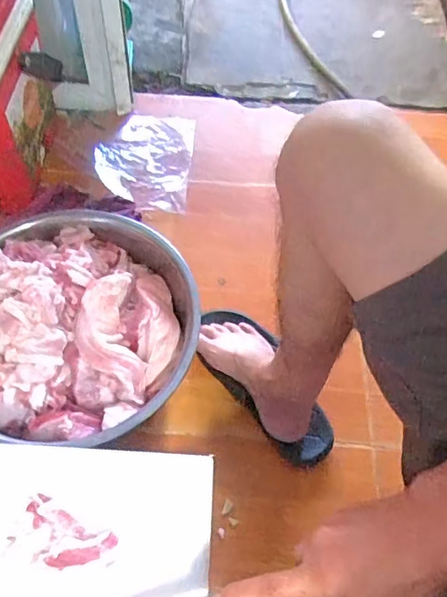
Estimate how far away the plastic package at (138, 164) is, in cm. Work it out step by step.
Edge pixels: (93, 162), (191, 162)
True size ≈ 19.4 cm
Apparent size = 191 - 93 = 98 px
Focal length ≈ 510 px
Distance from the camera = focal length × true size / apparent size = 510 × 19.4 / 98 = 101.0 cm
